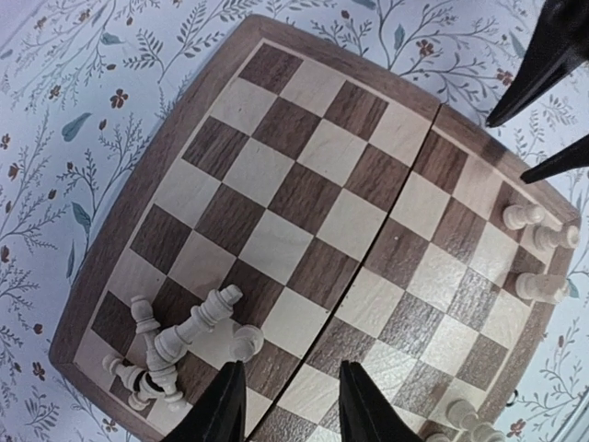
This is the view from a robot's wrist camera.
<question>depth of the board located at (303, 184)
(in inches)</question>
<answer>6.7 inches, roughly.</answer>
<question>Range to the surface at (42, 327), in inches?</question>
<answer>Roughly 7.4 inches.</answer>
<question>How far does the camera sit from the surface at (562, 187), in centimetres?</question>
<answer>Depth: 19.2 centimetres.</answer>
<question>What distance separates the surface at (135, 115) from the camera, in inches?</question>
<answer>About 8.1 inches.</answer>
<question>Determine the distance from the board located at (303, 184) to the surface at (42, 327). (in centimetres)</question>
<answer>I'd say 23.3 centimetres.</answer>
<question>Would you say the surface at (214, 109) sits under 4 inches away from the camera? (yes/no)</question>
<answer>No.</answer>
